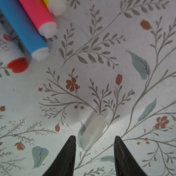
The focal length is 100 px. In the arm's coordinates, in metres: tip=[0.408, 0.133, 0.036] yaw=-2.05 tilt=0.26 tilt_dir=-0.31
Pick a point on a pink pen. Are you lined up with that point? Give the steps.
Pink pen: pixel (35, 13)
Where the gripper would land: (94, 129)
Error right in the picture ≈ -0.042 m
Error up in the picture ≈ 0.103 m
Picture right, in the arm's axes = (cos(yaw), sin(yaw)) = (cos(-2.05), sin(-2.05)) = (-0.461, -0.887)
Picture up, in the arm's axes = (-sin(yaw), cos(yaw)) = (0.887, -0.461)
Move = error right · picture right + error up · picture up = -0.042 · (-0.461, -0.887) + 0.103 · (0.887, -0.461) = (0.111, -0.010) m
Goal = tip + move = (0.408, 0.133) + (0.111, -0.010) = (0.519, 0.123) m
Length of the move = √(0.111² + (-0.010)²) = 0.111 m
Lined up (within 0.02 m)? 0.111 ≥ 0.02, so no
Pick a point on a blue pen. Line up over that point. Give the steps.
Blue pen: pixel (22, 27)
Where the gripper would land: (94, 129)
Error right in the picture ≈ -0.055 m
Error up in the picture ≈ 0.094 m
Picture right, in the arm's axes = (cos(yaw), sin(yaw)) = (cos(-2.05), sin(-2.05)) = (-0.461, -0.887)
Picture up, in the arm's axes = (-sin(yaw), cos(yaw)) = (0.887, -0.461)
Move = error right · picture right + error up · picture up = -0.055 · (-0.461, -0.887) + 0.094 · (0.887, -0.461) = (0.109, 0.005) m
Goal = tip + move = (0.408, 0.133) + (0.109, 0.005) = (0.517, 0.138) m
Length of the move = √(0.109² + 0.005²) = 0.109 m
Lined up before moving (within 0.02 m)? 0.109 ≥ 0.02, so no
